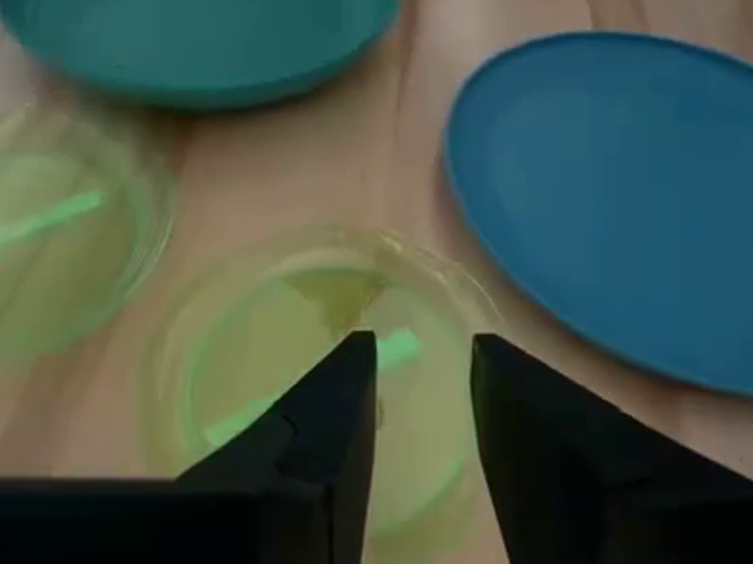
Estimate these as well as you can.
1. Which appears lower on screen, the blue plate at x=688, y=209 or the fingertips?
The fingertips.
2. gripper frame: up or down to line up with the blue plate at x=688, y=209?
Down.
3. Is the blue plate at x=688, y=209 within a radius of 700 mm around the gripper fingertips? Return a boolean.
True
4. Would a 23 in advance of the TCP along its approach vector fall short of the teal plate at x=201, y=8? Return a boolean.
False
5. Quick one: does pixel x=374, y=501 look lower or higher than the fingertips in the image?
Lower.
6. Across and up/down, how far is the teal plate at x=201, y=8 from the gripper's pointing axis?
Left: 136 mm, then up: 74 mm.
